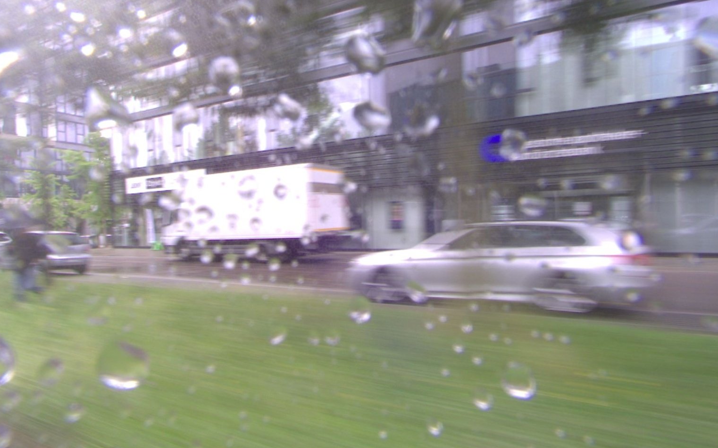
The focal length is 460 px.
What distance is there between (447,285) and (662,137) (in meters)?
12.4

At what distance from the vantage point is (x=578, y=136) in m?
17.9

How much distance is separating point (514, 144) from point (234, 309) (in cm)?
1527

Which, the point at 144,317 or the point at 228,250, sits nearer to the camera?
the point at 144,317

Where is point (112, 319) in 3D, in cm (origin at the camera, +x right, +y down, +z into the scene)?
(-350, 131, 634)

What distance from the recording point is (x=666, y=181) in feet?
53.1

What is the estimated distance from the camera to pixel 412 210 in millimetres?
20454

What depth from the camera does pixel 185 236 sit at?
19.1 metres

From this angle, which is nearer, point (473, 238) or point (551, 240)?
point (473, 238)

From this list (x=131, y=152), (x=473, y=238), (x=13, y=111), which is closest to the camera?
(x=473, y=238)

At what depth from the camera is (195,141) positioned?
88.0 ft

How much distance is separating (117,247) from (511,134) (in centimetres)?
2556

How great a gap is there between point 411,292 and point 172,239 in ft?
47.3

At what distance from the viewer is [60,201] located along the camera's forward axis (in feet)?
144

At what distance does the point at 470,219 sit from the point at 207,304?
4.06 metres

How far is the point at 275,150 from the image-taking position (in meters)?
23.2

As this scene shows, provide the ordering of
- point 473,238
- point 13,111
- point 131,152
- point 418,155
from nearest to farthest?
point 473,238, point 13,111, point 418,155, point 131,152

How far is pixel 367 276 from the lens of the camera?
28.7 ft

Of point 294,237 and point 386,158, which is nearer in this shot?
point 294,237

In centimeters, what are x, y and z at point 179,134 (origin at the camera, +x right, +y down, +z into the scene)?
(-1095, -526, 2758)

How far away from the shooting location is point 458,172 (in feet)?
18.8

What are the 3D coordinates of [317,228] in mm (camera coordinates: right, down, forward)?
(-1501, 158, 16451)

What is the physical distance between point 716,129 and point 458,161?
14.3 metres
